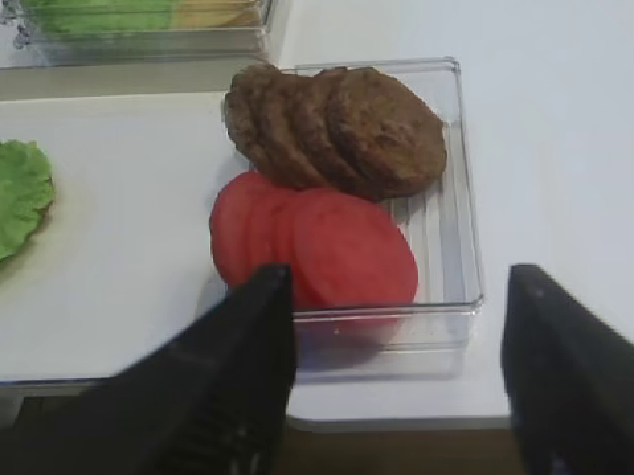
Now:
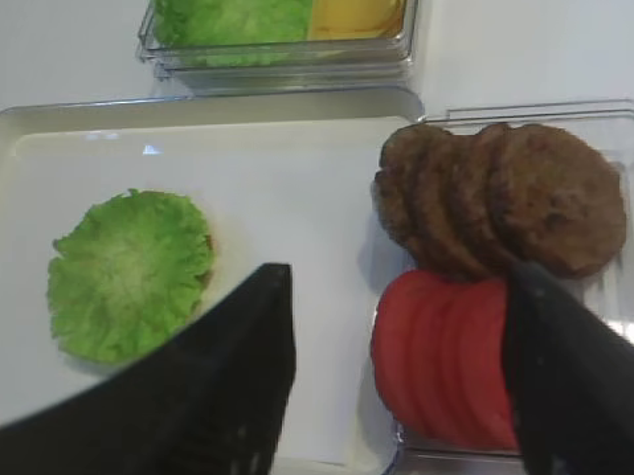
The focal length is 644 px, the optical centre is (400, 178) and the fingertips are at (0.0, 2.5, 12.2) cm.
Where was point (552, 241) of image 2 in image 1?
[381, 152]
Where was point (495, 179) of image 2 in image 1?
[334, 99]
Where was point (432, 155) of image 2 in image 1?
[279, 82]
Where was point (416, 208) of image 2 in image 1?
[261, 118]
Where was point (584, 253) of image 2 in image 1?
[409, 168]
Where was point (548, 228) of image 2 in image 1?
[379, 143]
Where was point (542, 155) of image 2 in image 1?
[375, 90]
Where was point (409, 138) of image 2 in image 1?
[259, 71]
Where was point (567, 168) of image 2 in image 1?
[397, 106]
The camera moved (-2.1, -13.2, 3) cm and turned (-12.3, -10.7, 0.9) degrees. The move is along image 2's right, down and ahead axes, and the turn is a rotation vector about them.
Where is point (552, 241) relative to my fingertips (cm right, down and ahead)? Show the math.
In image 1: (381, 152)
Lens distortion: small
Without the rotation = (381, 152) rotated by (12.3, 10.7, -0.9) degrees = (502, 8)
Disparity in y = 8 − 241 = -233 px
Pixels from centre = 8 − 178 = -170 px
Depth = (focal length × move down − pixels from centre × move ahead) ÷ disparity = (644 × (-13.2) − (-170) × 3) ÷ (-233) = (-8500.8 − (-510)) ÷ (-233) = -7990.8 ÷ (-233) = 34.3 cm
Right of the camera = (x − centre x) × depth ÷ focal length = (552 − 400) × 34.3 ÷ 644 = 8.1 cm
Down from the camera = (y − centre y) × depth ÷ focal length = (241 − 178) × 34.3 ÷ 644 = 3.4 cm
Offset = (right, down, depth) − fingertips = (8.1, 3.4, 34.3) − (0.0, 2.5, 12.2) = (8.1, 0.9, 22.1) cm
Would the fingertips close on that exact spot? no
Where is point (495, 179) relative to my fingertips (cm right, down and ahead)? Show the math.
In image 1: (334, 99)
Lens distortion: small
Without the rotation = (334, 99) rotated by (12.3, 10.7, -0.9) degrees = (452, -47)
Disparity in y = -47 − 179 = -226 px
Pixels from centre = -47 − 178 = -225 px
Depth = (focal length × move down − pixels from centre × move ahead) ÷ disparity = (644 × (-13.2) − (-225) × 3) ÷ (-226) = (-8500.8 − (-675)) ÷ (-226) = -7825.8 ÷ (-226) = 34.6 cm
Right of the camera = (x − centre x) × depth ÷ focal length = (495 − 400) × 34.6 ÷ 644 = 5.1 cm
Down from the camera = (y − centre y) × depth ÷ focal length = (179 − 178) × 34.6 ÷ 644 = 0.1 cm
Offset = (right, down, depth) − fingertips = (5.1, 0.1, 34.6) − (0.0, 2.5, 12.2) = (5.1, -2.4, 22.4) cm
Would the fingertips close on that exact spot? no
